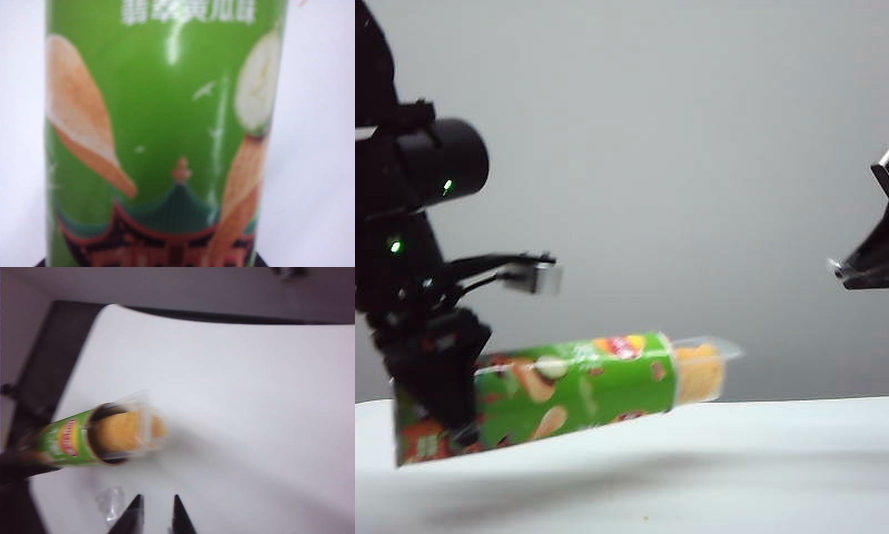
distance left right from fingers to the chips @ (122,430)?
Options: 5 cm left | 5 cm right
5 cm left
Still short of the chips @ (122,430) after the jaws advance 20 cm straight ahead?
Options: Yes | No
No
